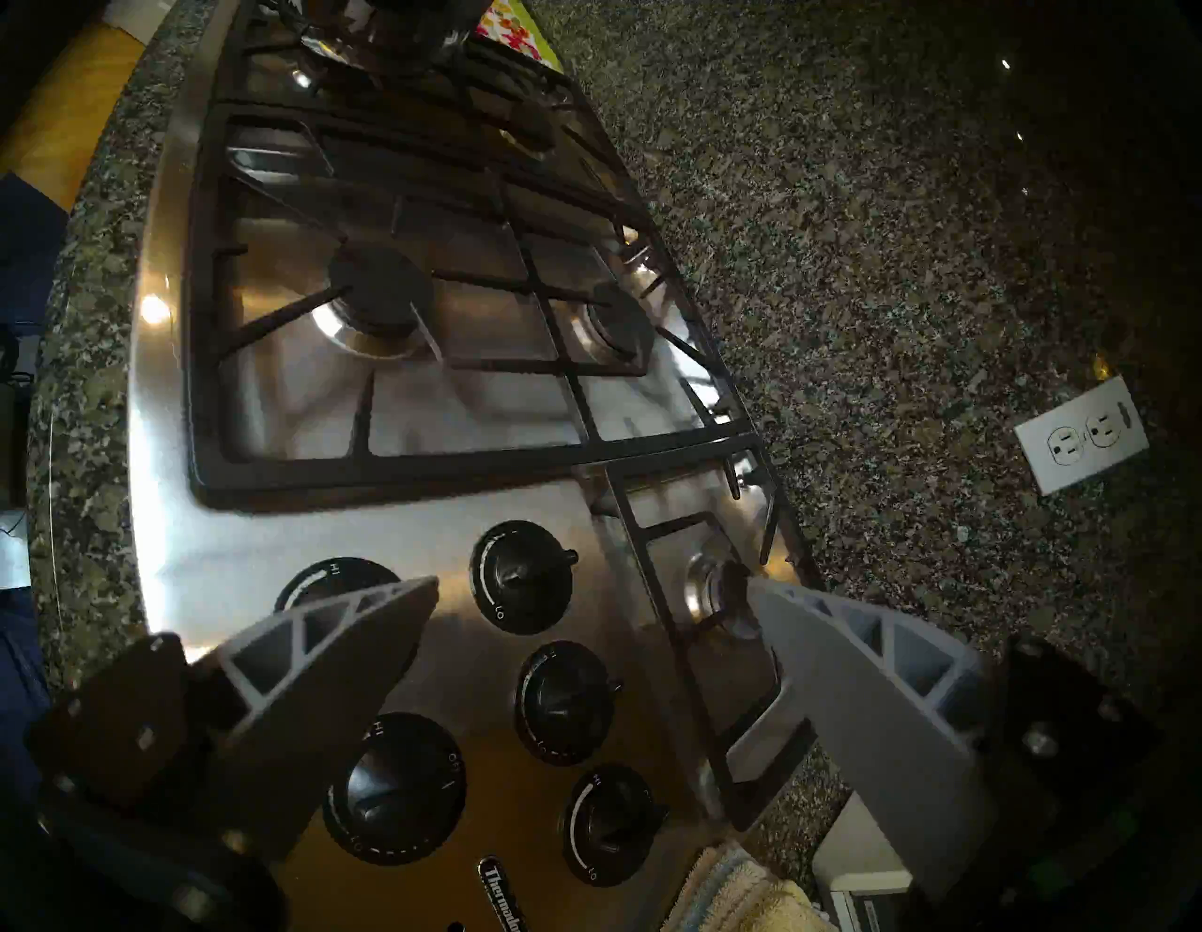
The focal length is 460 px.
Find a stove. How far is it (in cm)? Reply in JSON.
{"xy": [419, 390], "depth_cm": 30.3}
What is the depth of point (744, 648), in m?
0.362
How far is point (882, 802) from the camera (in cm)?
6.2
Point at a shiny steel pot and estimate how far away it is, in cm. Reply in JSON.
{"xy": [381, 37], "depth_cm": 31.9}
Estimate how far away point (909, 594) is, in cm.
44.4
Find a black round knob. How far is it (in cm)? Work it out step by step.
Position in the image: (519, 564)
Endpoints: (511, 632), (530, 522)
Span in the image = √((530 − 511)² + (632 − 522)²) = 112 px
True span ≈ 6.6 cm
Distance = focal length × true span ÷ span in the image = 460 × 6.6 ÷ 112 = 27.1 cm
